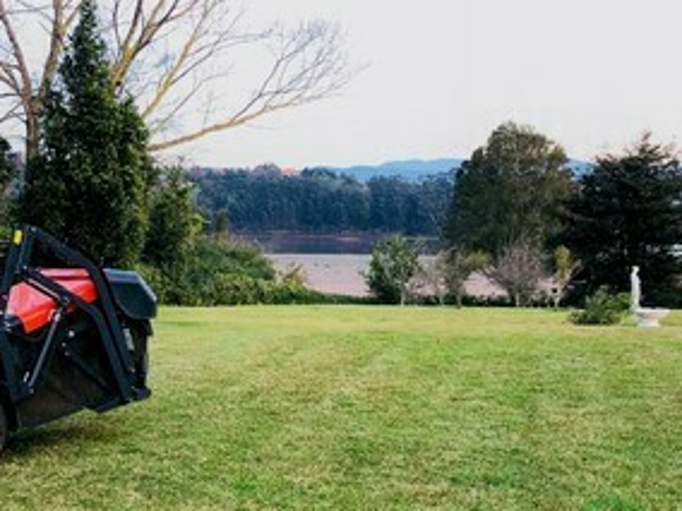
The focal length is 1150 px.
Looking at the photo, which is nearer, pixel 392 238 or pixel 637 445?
pixel 637 445

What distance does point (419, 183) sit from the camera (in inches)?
1905

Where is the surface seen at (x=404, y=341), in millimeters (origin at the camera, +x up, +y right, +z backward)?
(-846, 613, -11263)

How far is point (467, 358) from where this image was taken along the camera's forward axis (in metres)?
9.91

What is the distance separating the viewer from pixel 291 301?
28114 millimetres

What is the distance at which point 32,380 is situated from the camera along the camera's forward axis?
577 centimetres

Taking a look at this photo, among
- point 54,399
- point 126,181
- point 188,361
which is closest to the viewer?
point 54,399

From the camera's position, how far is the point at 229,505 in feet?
17.0

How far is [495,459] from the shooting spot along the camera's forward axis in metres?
6.16

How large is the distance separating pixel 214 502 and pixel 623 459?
90.7 inches

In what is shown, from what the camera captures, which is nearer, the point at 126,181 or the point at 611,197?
the point at 126,181

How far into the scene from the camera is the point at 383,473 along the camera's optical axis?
582 centimetres

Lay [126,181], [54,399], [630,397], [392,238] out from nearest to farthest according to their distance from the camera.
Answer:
1. [54,399]
2. [630,397]
3. [126,181]
4. [392,238]

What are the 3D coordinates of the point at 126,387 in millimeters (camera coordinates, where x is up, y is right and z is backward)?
(-711, -1156, -6085)

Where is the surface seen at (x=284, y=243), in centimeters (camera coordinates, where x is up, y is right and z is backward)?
(40, -190, -3827)

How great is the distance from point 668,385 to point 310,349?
3.45m

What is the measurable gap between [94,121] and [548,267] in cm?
1899

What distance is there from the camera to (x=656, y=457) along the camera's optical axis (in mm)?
6298

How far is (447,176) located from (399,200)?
3.99m

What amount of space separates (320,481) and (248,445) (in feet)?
2.95

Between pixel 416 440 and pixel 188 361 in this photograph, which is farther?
pixel 188 361

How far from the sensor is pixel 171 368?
9400mm

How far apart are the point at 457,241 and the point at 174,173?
59.9ft
